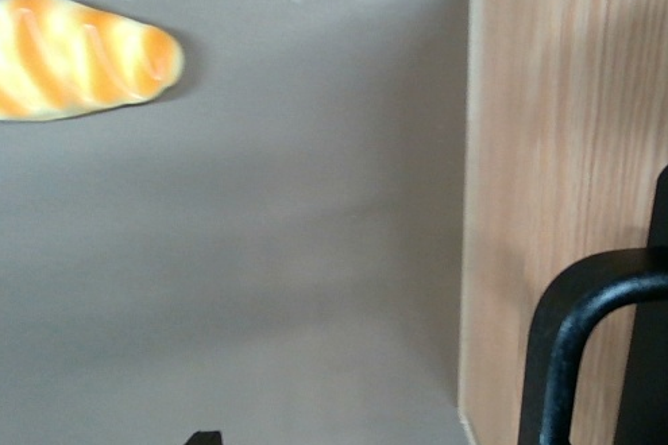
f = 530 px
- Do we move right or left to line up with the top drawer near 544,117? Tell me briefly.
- Right, I think.
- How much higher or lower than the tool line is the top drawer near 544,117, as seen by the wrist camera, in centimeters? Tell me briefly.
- You need 9.5 cm up.
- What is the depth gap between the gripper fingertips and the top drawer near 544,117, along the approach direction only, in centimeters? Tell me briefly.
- Something like 6.6 cm.
